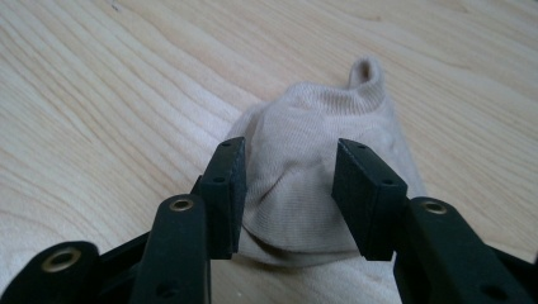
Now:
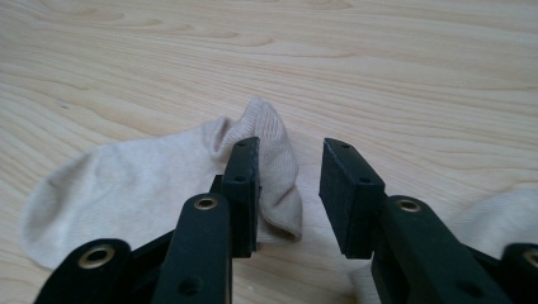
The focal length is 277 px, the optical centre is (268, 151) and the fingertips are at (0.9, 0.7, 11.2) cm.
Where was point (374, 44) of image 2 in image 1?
[491, 65]
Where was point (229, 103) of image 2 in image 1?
[328, 75]
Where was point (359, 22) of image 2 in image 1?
[475, 33]
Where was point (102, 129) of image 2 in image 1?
[166, 55]
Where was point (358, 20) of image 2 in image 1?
[474, 31]
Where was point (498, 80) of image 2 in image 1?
out of view
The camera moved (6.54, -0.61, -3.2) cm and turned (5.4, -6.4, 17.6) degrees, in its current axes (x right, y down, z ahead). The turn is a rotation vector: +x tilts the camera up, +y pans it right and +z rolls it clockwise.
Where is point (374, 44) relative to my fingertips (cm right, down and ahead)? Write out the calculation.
Match in image 1: (491, 65)
Lens distortion: small
Without the rotation = (491, 65) rotated by (-5.4, 6.4, -17.6) degrees = (500, 15)
Disparity in x = 500 - 374 = 126 px
Pixels from centre = 500 - 268 = 232 px
Depth = (focal length * move right - pixels from centre * move ahead) / disparity = (277 * 6.54 - 232 * (-3.2)) / 126 = (1811.58 - (-742.4)) / 126 = 2553.98 / 126 = 20.3 cm
Right of the camera = (x - centre x) * depth / focal length = (374 - 268) * 20.3 / 277 = 7.8 cm
Down from the camera = (y - centre y) * depth / focal length = (44 - 151) * 20.3 / 277 = -7.8 cm
Offset = (right, down, depth) - fingertips = (7.8, -7.8, 20.3) - (0.9, 0.7, 11.2) = (6.9, -8.5, 9.1) cm
Is that point where the fingertips would close? no
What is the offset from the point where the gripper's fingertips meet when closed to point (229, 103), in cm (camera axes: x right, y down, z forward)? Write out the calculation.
Match in image 1: (328, 75)
Lens distortion: small
Without the rotation = (328, 75) rotated by (-5.4, 6.4, -17.6) degrees = (337, 81)
Disparity in x = 337 - 229 = 108 px
Pixels from centre = 337 - 268 = 69 px
Depth = (focal length * move right - pixels from centre * move ahead) / disparity = (277 * 6.54 - 69 * (-3.2)) / 108 = (1811.58 - (-220.8)) / 108 = 2032.38 / 108 = 18.8 cm
Right of the camera = (x - centre x) * depth / focal length = (229 - 268) * 18.8 / 277 = -2.6 cm
Down from the camera = (y - centre y) * depth / focal length = (103 - 151) * 18.8 / 277 = -3.3 cm
Offset = (right, down, depth) - fingertips = (-2.6, -3.3, 18.8) - (0.9, 0.7, 11.2) = (-3.5, -4.0, 7.6) cm
Is that point where the fingertips would close? no
